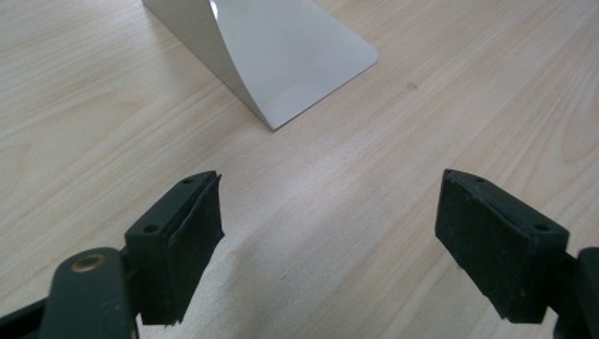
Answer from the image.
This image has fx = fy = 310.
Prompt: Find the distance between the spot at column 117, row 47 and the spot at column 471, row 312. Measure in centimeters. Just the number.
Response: 22.4

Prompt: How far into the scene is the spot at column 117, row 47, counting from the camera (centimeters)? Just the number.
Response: 18.0

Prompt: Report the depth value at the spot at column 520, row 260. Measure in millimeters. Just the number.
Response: 64

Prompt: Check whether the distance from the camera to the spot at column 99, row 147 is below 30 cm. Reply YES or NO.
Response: YES

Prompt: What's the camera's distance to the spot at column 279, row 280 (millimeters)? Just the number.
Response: 121

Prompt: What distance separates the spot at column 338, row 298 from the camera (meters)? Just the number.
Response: 0.119

